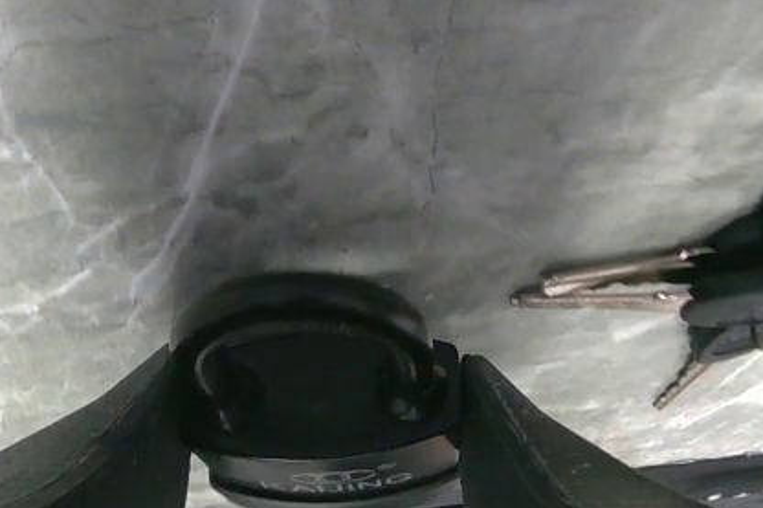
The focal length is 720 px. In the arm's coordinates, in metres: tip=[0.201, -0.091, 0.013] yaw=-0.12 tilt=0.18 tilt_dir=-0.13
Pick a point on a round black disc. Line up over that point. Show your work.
Round black disc: at (312, 413)
Going straight down, the gripper lands at: (335, 364)
Error right in the image ≈ -0.006 m
Error up in the image ≈ 0.003 m
Image right, in the arm's axes = (cos(yaw), sin(yaw)) = (cos(-0.12), sin(-0.12)) = (0.993, -0.120)
Image up, in the arm's axes = (-sin(yaw), cos(yaw)) = (0.120, 0.993)
Move = error right × image right + error up × image up = -0.006 × (0.993, -0.120) + 0.003 × (0.120, 0.993) = (-0.006, 0.004) m
Goal = tip + move = (0.201, -0.091) + (-0.006, 0.004) = (0.195, -0.087) m
Length of the move = √((-0.006)² + 0.004²) = 0.007 m
Already lined up (within 0.02 m)? 0.007 < 0.02, so yes
